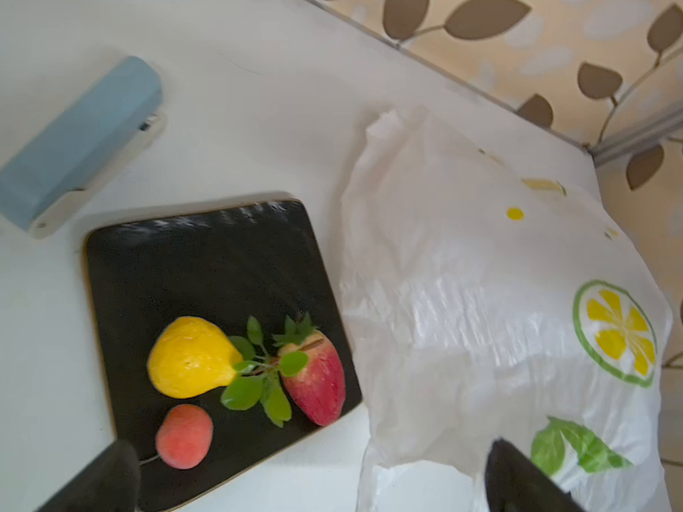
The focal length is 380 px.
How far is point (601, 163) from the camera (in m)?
0.787
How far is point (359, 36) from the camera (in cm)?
53.4
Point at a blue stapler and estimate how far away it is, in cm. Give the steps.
Position in the image: (80, 142)
Endpoints: (6, 219), (160, 76)
Apparent span = √((160 - 6)² + (219 - 76)²) = 210 px
Real span ≈ 14.8 cm
Distance from the camera = focal length × real span / apparent span = 380 × 14.8 / 210 = 26.8 cm
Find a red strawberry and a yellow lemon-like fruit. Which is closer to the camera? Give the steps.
Red strawberry: at (315, 380), depth ≈ 30.4 cm
Yellow lemon-like fruit: at (190, 357), depth ≈ 25.8 cm
Compare the depths: 25.8 < 30.4
Closer to the camera: yellow lemon-like fruit
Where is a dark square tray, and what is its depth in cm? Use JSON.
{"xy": [201, 263], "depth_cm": 32.7}
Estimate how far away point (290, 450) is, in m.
0.330
